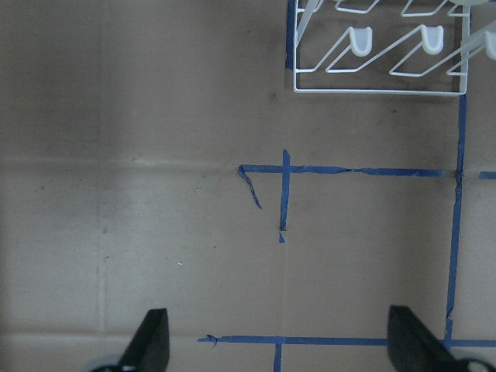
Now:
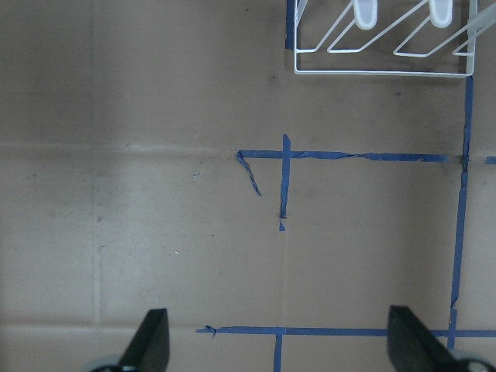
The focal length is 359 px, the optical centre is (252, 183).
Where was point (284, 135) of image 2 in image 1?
[284, 150]
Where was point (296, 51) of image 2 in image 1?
[296, 71]
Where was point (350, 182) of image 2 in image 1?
[348, 196]
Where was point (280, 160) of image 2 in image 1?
[281, 175]
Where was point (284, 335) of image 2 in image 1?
[283, 345]
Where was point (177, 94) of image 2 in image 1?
[181, 111]
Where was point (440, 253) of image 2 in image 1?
[435, 264]
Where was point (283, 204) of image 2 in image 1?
[283, 217]
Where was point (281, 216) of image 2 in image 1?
[281, 228]
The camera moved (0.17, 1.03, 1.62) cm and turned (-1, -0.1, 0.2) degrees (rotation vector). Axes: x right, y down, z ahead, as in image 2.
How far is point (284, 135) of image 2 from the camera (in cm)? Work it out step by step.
Match in image 1: (284, 150)
Lens distortion: small
Corrected for the turn = (284, 150) rotated by (1, 0.1, -0.2) degrees = (285, 144)
Parallax in y = 144 - 135 = 9 px, too small to triangulate
Depth: about 47.0 cm
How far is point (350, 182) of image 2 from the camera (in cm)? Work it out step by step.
Match in image 1: (348, 196)
Lens distortion: small
Corrected for the turn = (348, 196) rotated by (1, 0.1, -0.2) degrees = (349, 189)
Parallax in y = 189 - 182 = 7 px, too small to triangulate
Depth: about 47.7 cm
